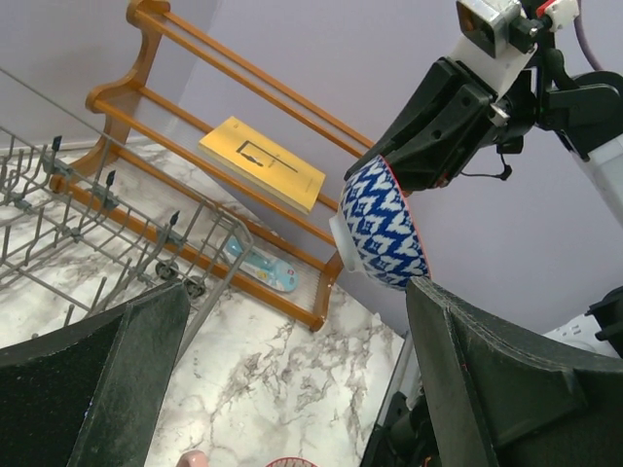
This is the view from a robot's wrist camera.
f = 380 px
Work out whether point column 60, row 98 or point column 419, row 125 is the more distant one.
point column 60, row 98

Estimate the real-world distance between point column 239, row 205 and the yellow card seen at column 261, row 161. Use m. Number only.
0.207

Length of the straight line joining point column 60, row 98 and point column 176, row 318? Use m. Number only.
0.693

how far point column 550, row 128 from point column 572, row 43
Use m. Number only.
0.362

Compute the depth of the yellow card seen at column 261, row 161 in camera coordinates. Use m. Number only.
0.672

